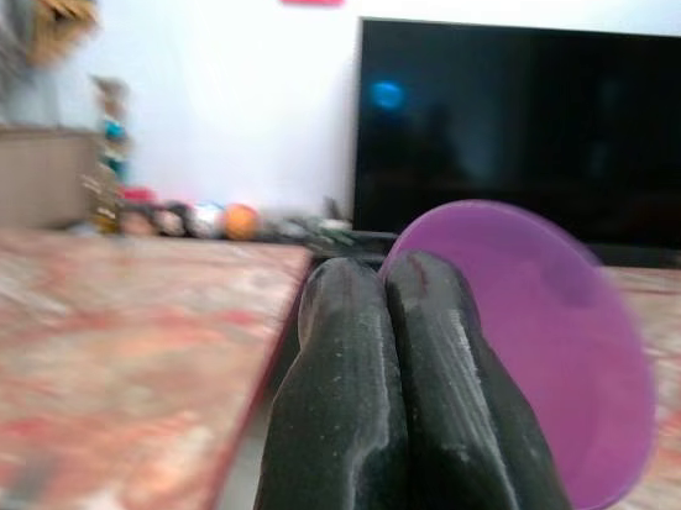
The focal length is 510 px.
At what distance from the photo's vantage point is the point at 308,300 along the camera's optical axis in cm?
9.0

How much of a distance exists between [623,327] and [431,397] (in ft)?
0.300

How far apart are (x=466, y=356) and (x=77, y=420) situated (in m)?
0.450

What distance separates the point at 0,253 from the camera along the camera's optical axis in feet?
2.928

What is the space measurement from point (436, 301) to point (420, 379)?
16 mm

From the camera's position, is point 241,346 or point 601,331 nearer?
point 601,331

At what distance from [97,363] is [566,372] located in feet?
1.653

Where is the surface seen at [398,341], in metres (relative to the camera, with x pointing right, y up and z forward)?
(0.008, -0.013, 0.073)

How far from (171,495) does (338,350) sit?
0.337 meters

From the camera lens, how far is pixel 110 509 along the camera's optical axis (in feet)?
1.078

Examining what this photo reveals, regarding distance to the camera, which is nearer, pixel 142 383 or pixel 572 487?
pixel 572 487

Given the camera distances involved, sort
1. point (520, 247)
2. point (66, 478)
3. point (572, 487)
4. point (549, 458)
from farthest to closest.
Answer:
1. point (66, 478)
2. point (520, 247)
3. point (572, 487)
4. point (549, 458)

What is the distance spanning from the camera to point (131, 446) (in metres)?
0.391

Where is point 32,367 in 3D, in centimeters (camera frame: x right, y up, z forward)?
(-31.1, -11.4, 50.4)

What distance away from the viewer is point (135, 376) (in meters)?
0.497

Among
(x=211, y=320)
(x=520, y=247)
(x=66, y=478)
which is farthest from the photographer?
(x=211, y=320)

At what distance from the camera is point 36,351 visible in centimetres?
53.5

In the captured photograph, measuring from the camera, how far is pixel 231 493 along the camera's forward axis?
346 millimetres

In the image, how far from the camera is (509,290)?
139 mm

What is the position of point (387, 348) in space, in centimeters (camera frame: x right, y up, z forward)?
(0.6, -1.3, 6.8)

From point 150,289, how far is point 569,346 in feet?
2.283

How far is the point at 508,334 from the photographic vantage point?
0.138m

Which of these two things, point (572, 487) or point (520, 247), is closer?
point (572, 487)
